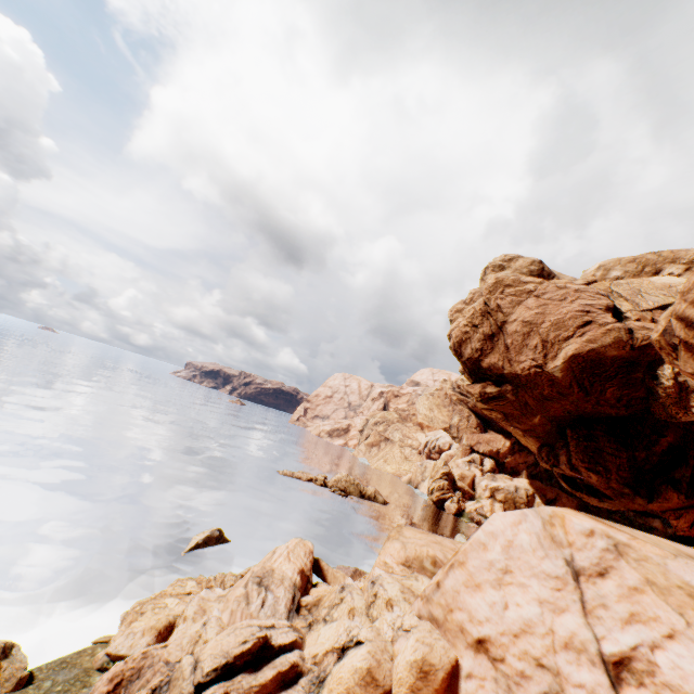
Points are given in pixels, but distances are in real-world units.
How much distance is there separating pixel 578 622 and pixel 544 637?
0.84 meters

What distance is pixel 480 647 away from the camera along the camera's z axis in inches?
341

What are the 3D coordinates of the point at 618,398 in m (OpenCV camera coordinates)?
(25.34, 4.81, 32.38)

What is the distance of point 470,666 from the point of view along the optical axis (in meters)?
8.55

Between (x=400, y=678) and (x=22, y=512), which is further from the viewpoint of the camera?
(x=22, y=512)

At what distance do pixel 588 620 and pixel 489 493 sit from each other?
62463 millimetres

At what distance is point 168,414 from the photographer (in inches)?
2827

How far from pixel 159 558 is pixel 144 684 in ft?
39.8

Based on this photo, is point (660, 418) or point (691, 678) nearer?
point (691, 678)

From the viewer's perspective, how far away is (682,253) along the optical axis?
127 feet

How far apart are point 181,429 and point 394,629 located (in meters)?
59.3

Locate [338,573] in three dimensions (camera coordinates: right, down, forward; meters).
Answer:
(-0.35, 9.66, 14.82)

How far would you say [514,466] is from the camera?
71.7m

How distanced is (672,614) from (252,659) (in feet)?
33.1

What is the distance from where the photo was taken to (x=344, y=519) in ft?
129

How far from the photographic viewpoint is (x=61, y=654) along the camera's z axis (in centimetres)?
1313

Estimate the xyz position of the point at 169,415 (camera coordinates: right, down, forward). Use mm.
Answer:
(-36245, 14077, 70938)

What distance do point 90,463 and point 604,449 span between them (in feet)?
166

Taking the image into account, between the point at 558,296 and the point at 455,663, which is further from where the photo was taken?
the point at 558,296

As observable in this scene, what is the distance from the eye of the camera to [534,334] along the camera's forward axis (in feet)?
115

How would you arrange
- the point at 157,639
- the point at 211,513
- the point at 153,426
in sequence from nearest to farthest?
1. the point at 157,639
2. the point at 211,513
3. the point at 153,426

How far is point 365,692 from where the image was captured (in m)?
8.49

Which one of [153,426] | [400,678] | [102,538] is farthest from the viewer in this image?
[153,426]
